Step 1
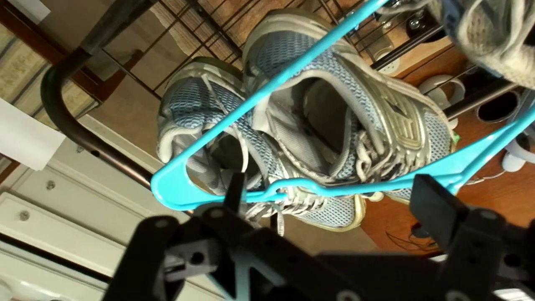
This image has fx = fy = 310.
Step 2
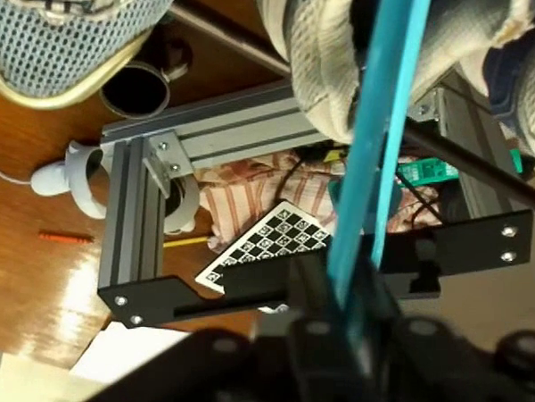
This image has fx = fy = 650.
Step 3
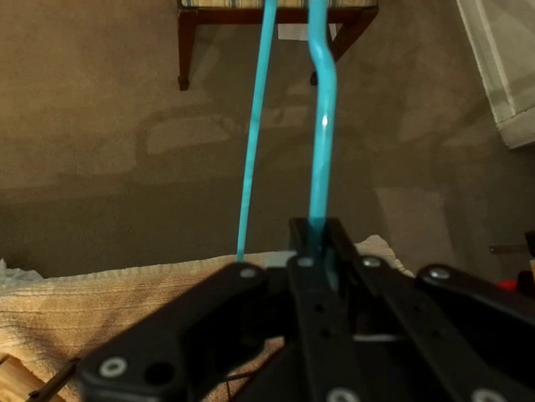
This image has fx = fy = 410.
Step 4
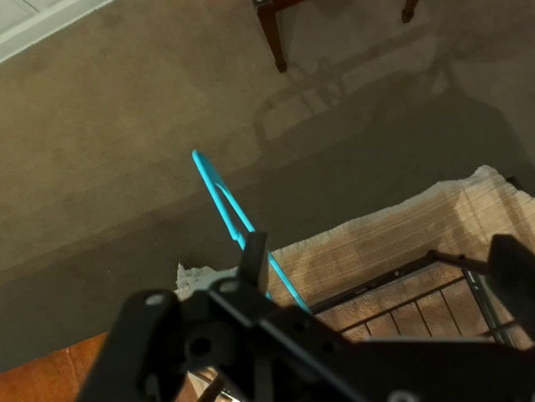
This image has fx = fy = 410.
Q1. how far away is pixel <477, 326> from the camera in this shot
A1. roughly 0.549m

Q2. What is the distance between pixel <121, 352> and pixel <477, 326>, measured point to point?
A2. roughly 0.579m

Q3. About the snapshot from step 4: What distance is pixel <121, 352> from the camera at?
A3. roughly 0.091m

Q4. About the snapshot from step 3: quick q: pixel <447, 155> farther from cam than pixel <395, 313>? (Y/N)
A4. Y

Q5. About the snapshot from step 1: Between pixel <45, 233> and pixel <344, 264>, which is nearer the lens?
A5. pixel <344, 264>

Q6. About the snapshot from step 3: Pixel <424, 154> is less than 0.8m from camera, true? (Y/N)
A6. N

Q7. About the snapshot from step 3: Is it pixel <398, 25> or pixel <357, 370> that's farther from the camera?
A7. pixel <398, 25>

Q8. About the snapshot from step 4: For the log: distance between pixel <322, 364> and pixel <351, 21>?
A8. roughly 1.505m

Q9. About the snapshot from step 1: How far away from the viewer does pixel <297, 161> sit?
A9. roughly 0.240m

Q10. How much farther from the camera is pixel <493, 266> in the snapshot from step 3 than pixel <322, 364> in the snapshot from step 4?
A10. 1.426m

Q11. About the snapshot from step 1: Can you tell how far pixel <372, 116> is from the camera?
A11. roughly 0.220m

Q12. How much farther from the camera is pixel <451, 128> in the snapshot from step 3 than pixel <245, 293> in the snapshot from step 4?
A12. 1.460m

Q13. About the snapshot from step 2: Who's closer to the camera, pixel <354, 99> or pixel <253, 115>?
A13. pixel <354, 99>

